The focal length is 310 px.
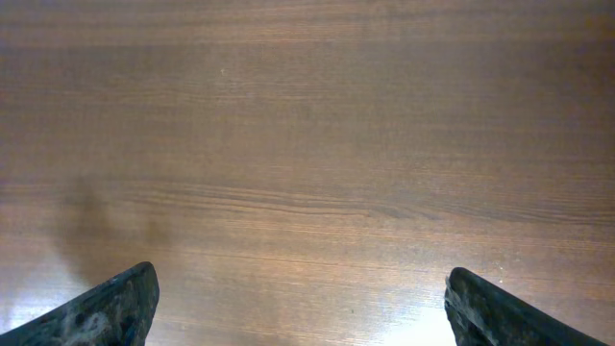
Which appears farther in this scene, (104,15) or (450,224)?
(104,15)

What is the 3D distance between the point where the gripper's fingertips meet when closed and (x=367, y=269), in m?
0.39

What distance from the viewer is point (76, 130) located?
52.4 cm

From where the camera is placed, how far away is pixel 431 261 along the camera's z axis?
45.0cm

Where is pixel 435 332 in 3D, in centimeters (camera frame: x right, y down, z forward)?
(18.6, 22.7, 43.9)

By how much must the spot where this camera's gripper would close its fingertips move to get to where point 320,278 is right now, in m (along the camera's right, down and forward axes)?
(0.023, 0.123, 0.366)

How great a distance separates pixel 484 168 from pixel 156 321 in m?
0.55

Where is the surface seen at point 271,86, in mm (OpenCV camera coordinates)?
(-54, -136, 502)

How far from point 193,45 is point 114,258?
369mm

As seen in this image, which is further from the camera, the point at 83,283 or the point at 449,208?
the point at 83,283

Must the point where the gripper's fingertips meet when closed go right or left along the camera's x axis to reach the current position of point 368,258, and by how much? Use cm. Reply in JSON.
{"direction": "right", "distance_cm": 9.4}

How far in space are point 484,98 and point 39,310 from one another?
2.530 ft

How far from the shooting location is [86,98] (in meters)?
0.53

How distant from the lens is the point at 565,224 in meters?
0.44

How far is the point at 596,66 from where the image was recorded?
0.46m

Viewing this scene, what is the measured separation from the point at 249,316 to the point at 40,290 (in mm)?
343

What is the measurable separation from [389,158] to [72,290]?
0.54 metres

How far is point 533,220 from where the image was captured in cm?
44.4

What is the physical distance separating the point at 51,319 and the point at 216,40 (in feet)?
1.73

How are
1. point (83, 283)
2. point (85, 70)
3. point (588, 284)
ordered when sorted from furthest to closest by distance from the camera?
1. point (85, 70)
2. point (83, 283)
3. point (588, 284)

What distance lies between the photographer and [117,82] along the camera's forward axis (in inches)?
20.78

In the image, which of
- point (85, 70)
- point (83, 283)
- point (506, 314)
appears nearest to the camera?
point (506, 314)

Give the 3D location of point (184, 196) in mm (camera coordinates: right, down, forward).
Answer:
(-191, 39, 494)

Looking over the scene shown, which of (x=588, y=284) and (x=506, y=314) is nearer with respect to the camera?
(x=506, y=314)

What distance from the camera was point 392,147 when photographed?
1.556 ft

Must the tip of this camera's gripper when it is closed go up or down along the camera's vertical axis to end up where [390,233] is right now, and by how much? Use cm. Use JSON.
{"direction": "down", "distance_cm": 5.6}

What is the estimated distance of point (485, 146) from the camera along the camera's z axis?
0.46m
